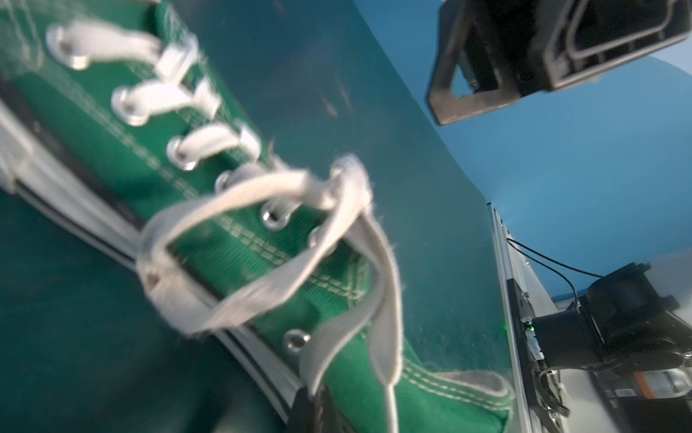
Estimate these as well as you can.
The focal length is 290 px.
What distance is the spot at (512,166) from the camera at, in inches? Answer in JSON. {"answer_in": 23.8}
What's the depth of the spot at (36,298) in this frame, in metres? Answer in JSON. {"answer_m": 0.072}
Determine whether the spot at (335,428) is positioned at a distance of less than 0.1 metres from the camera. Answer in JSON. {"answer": true}
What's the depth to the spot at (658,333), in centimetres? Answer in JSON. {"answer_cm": 33.2}
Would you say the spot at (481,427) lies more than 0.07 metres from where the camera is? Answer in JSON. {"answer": true}
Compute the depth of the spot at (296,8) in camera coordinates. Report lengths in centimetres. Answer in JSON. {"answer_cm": 28.5}
